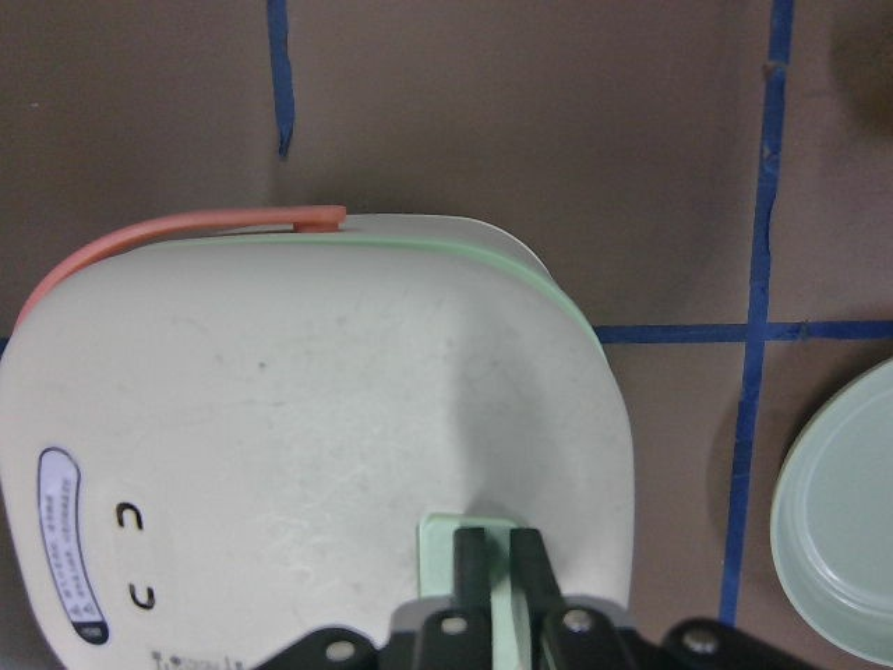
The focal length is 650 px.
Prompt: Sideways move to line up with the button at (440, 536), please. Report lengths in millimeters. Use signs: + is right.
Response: -15

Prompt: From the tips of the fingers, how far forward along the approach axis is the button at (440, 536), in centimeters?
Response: 0.5

